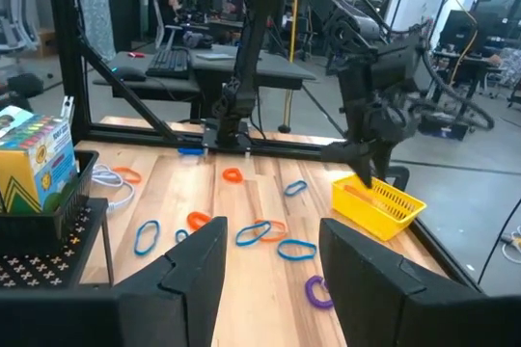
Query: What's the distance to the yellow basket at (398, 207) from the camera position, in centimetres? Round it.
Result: 62 centimetres
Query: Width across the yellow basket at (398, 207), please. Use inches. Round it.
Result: 6 inches
